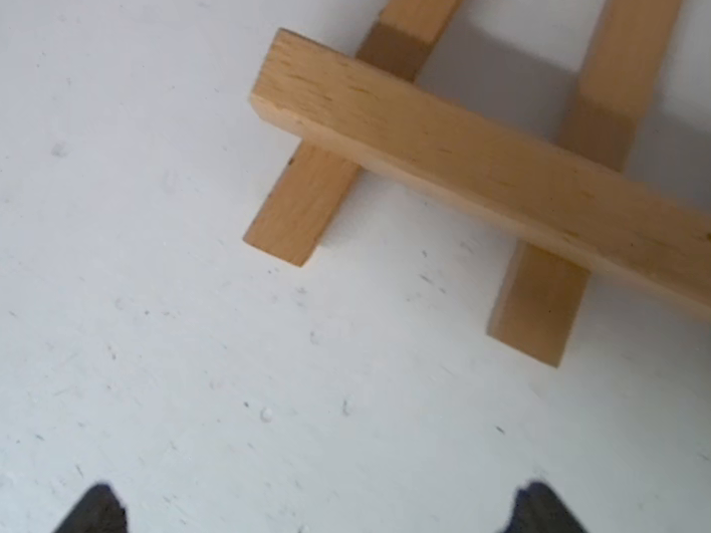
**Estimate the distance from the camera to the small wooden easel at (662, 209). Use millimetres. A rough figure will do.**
167

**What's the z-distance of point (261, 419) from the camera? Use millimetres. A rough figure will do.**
211

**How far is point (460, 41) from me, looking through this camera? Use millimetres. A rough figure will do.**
215

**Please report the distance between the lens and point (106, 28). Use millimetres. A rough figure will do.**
213

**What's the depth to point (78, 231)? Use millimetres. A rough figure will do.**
211

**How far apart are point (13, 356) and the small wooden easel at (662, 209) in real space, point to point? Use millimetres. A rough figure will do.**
187

